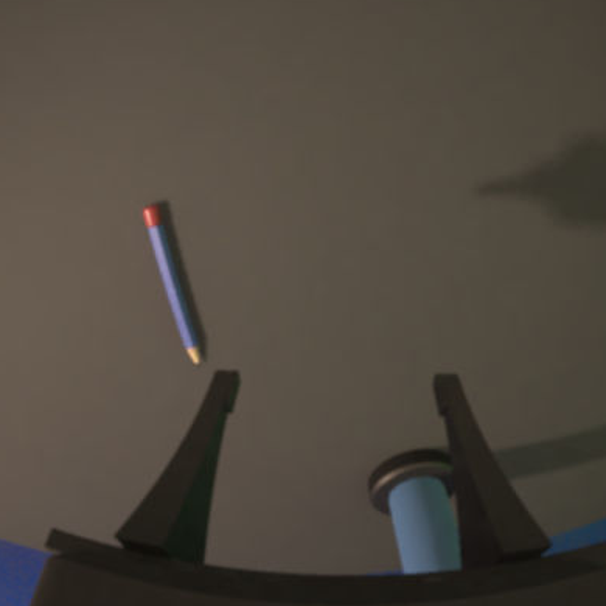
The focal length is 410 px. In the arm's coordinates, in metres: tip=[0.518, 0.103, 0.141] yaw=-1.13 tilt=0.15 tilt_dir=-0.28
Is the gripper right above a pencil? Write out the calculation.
Pencil: at (171, 278)
Spot straight below the gripper: (316, 237)
Error right in the picture: about -0.094 m
Error up in the picture: about -0.022 m
Picture right, in the arm's axes = (cos(yaw), sin(yaw)) = (cos(-1.13), sin(-1.13)) = (0.427, -0.904)
Picture up, in the arm's axes = (-sin(yaw), cos(yaw)) = (0.904, 0.427)
Move = error right * picture right + error up * picture up = -0.094 * (0.427, -0.904) + (-0.022) * (0.904, 0.427) = (-0.060, 0.076) m
Goal = tip + move = (0.518, 0.103) + (-0.060, 0.076) = (0.458, 0.179) m
Length of the move = sqrt((-0.060)^2 + 0.076^2) = 0.097 m
Lined up (within 0.02 m)? 0.097 >= 0.02, so no
